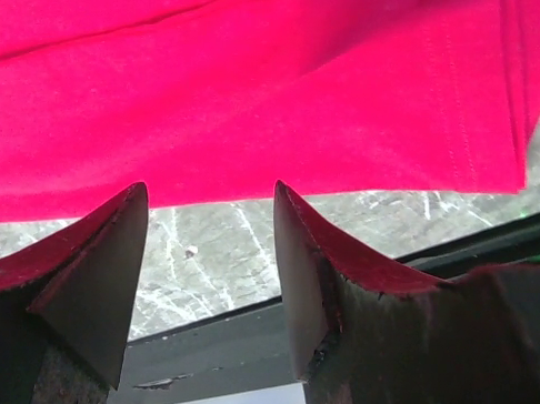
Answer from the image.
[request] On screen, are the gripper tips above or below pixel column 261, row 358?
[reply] above
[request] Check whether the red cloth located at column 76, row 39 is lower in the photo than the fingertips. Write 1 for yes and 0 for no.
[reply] 0
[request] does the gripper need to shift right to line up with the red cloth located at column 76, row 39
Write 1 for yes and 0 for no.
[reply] 0
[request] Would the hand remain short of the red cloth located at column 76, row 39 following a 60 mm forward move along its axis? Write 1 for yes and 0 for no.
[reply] 1
